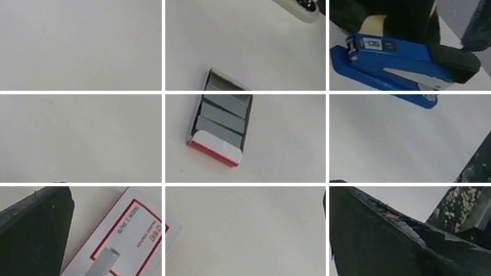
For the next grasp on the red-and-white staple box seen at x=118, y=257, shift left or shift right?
Going by the photo, left.

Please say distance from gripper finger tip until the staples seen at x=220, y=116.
The fingertips are 17.4 cm from the staples seen at x=220, y=116.

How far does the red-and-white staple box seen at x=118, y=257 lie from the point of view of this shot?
I'd say 23.1 cm.

